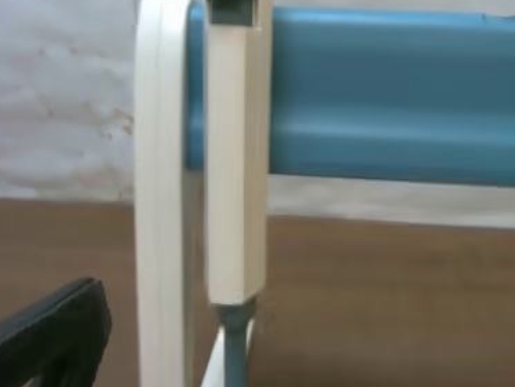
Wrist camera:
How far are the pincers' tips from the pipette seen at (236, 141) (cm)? Approximately 8.5 cm.
